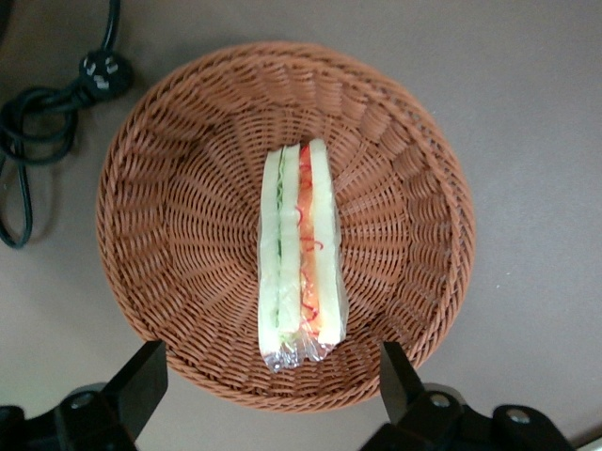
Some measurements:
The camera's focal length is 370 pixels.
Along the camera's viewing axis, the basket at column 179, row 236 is 33.2 cm out.
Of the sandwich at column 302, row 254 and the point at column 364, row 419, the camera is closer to the sandwich at column 302, row 254.
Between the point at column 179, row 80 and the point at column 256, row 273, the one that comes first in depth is the point at column 179, row 80.
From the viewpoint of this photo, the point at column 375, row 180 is 29.4 cm away.
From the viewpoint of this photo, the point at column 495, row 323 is 32.5 cm away.
